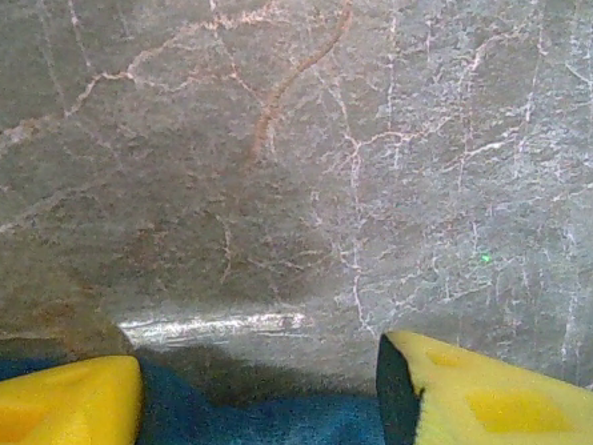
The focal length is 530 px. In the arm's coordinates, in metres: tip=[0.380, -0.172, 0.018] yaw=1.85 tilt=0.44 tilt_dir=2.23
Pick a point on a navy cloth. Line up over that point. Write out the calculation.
Navy cloth: pixel (315, 439)
Spot straight below the gripper: (237, 339)
Error right in the picture ≈ 0.012 m
Error up in the picture ≈ -0.020 m
Picture right, in the arm's axes = (cos(yaw), sin(yaw)) = (cos(1.85), sin(1.85)) = (-0.276, 0.961)
Picture up, in the arm's axes = (-sin(yaw), cos(yaw)) = (-0.961, -0.276)
Move = error right · picture right + error up · picture up = 0.012 · (-0.276, 0.961) + (-0.020) · (-0.961, -0.276) = (0.016, 0.017) m
New position = tip + move = (0.380, -0.172) + (0.016, 0.017) = (0.396, -0.155) m
Distance to move = √(0.016² + 0.017²) = 0.023 m
Already lined up (within 0.02 m)? 0.023 ≥ 0.02, so no
